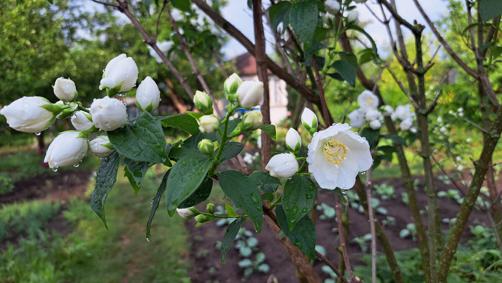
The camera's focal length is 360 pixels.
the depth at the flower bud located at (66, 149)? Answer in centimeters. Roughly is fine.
19 cm
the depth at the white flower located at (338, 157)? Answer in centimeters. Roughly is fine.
23 cm
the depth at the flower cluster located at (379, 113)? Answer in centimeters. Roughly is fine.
46 cm
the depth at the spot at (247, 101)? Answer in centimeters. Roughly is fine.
19 cm
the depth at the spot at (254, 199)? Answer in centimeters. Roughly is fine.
18 cm
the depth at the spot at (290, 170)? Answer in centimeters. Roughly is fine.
21 cm
